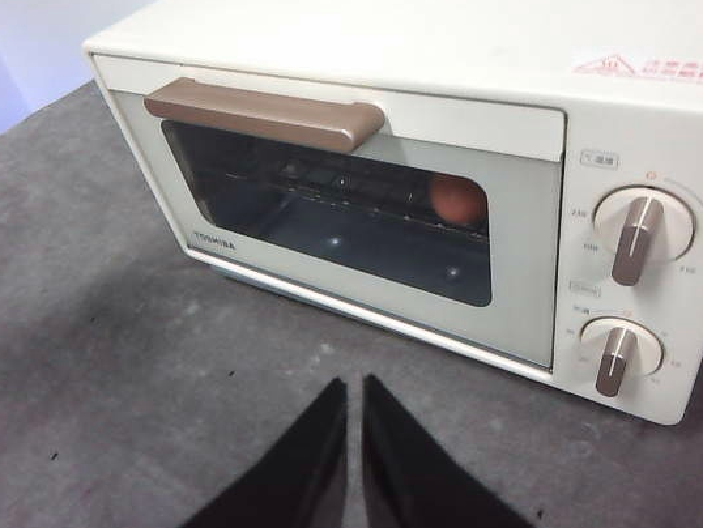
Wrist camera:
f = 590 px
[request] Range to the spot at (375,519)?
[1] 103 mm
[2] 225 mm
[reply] 1
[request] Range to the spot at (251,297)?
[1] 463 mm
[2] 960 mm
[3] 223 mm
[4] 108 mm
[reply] 1
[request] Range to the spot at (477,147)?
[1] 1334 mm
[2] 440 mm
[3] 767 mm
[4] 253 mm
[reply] 4
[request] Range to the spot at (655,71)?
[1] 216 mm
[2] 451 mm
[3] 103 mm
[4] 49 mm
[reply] 1
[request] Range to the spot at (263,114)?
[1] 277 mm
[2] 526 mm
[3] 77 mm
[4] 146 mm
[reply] 1
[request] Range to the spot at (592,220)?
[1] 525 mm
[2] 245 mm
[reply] 2
